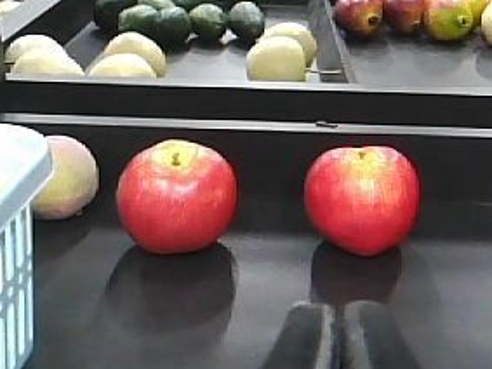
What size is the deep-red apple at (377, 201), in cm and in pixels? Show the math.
True size ~ 9.5 cm
Endpoints: (305, 201), (418, 201)
Size in the image = 418 - 305 = 113 px
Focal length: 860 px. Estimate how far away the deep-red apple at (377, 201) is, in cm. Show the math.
Distance from the camera = focal length * true size / size in the image = 860 * 9.5 / 113 = 72.3 cm
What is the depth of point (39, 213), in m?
0.75
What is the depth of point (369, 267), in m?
0.72
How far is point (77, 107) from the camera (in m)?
0.91
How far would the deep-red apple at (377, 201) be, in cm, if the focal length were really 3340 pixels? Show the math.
Distance from the camera = focal length * true size / size in the image = 3340 * 9.5 / 113 = 280.8 cm
